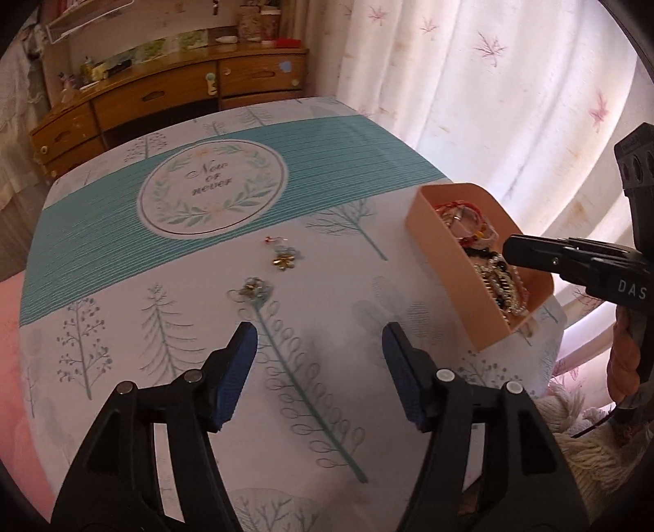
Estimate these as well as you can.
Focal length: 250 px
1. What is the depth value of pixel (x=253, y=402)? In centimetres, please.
About 15.8cm
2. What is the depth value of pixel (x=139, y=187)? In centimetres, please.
About 27.6cm
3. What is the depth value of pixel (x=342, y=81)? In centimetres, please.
About 63.4cm
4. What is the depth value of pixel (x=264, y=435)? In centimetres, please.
About 14.4cm
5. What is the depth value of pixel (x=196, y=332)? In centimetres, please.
About 18.2cm
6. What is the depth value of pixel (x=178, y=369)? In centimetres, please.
About 16.1cm
